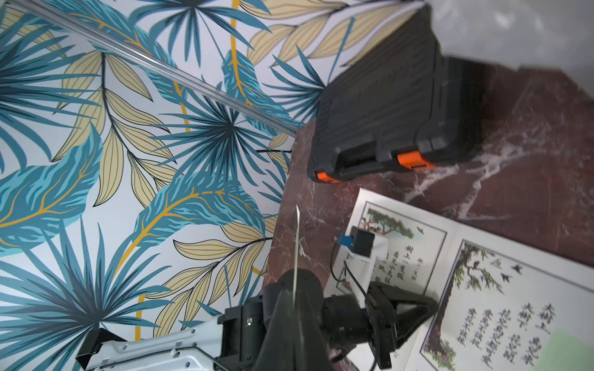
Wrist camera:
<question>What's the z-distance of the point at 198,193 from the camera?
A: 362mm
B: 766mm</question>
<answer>B</answer>
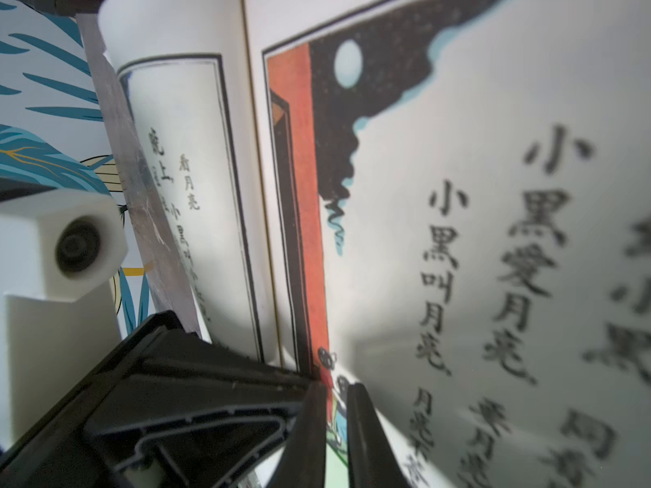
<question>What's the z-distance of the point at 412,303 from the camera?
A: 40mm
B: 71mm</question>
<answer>B</answer>
